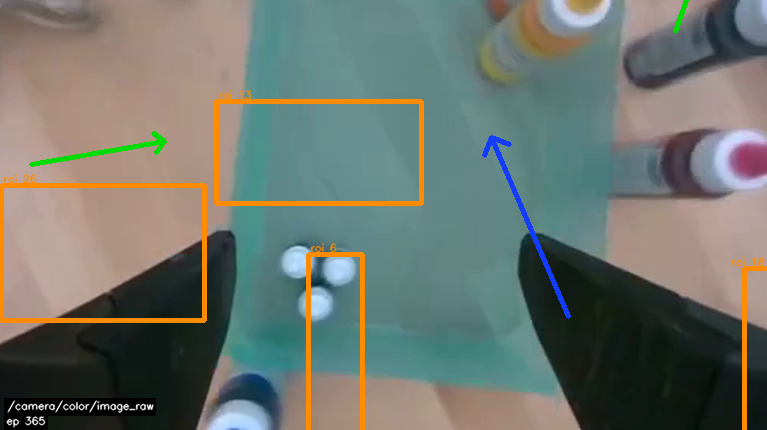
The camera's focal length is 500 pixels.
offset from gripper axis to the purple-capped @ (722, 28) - 176 millimetres right, 42 millimetres up
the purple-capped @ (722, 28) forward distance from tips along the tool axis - 153 millimetres
